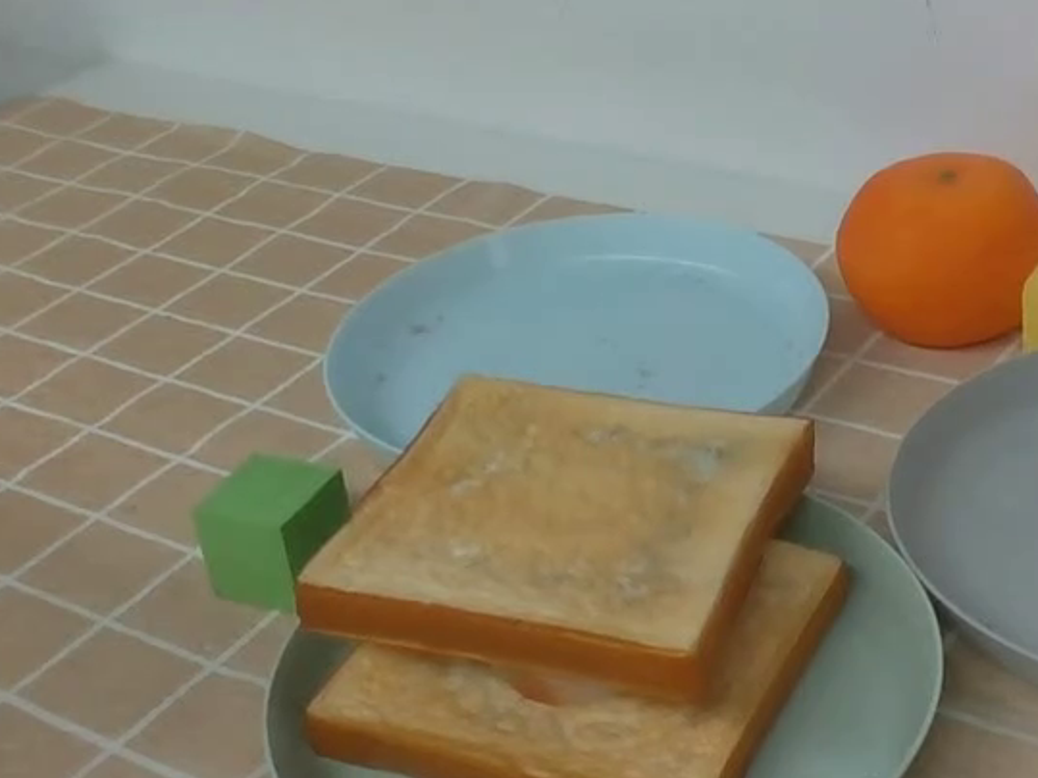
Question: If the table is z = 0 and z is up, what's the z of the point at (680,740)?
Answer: Roughly 0.018 metres.

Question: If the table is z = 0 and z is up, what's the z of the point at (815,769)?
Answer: Roughly 0.000 metres.

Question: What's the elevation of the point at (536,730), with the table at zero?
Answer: Roughly 0.020 metres.

